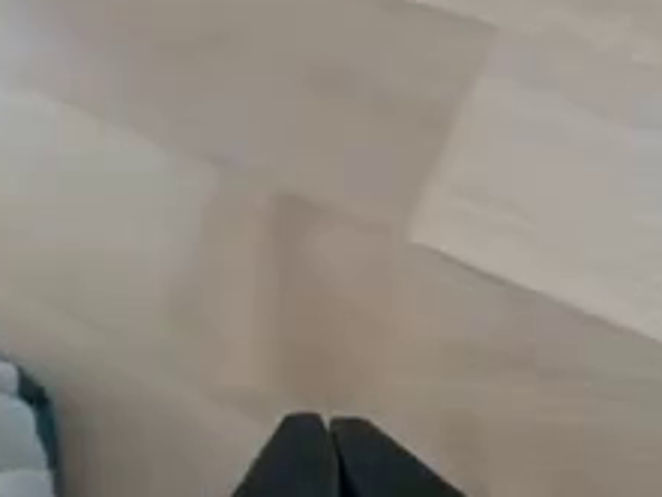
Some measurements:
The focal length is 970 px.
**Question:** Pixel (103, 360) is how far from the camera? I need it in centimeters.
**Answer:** 22.2 cm

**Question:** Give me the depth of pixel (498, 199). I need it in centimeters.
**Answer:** 19.2 cm

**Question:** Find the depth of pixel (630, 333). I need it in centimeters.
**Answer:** 17.6 cm

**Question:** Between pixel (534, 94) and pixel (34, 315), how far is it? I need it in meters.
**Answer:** 0.128 m

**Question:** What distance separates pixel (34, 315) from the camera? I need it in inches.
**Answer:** 9.2 in

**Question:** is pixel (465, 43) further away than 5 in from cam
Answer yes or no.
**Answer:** yes

